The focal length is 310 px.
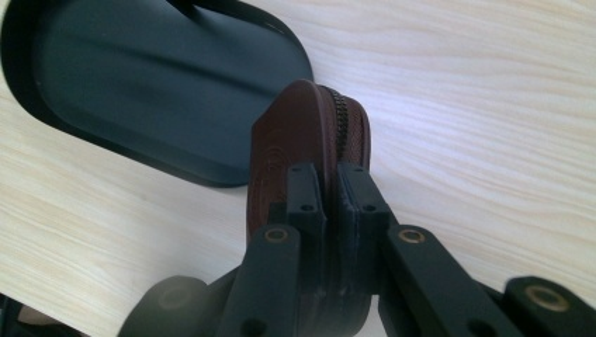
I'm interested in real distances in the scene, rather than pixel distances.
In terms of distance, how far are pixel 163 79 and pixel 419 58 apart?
0.749ft

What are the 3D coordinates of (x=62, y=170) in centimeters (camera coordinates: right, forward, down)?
(-23.3, 30.1, 0.2)

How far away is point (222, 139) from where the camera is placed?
0.276 m

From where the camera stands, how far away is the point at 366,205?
7.9cm

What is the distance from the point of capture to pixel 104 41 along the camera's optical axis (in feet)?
0.953

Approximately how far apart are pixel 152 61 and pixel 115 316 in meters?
0.250

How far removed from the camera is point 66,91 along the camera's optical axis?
0.981 feet

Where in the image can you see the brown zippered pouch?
[309,132]

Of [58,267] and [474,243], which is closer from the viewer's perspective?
[474,243]

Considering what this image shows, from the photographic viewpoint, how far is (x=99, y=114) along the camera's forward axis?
0.966ft

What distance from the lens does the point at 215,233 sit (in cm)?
28.1

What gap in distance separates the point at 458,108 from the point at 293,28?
0.156 meters

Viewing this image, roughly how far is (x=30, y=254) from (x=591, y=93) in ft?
1.726

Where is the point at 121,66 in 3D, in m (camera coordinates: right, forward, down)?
(-0.167, 0.289, -0.097)

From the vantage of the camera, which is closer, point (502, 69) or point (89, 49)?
point (502, 69)

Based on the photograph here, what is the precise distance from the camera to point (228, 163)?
276 mm

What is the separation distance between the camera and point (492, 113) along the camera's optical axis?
0.248 metres
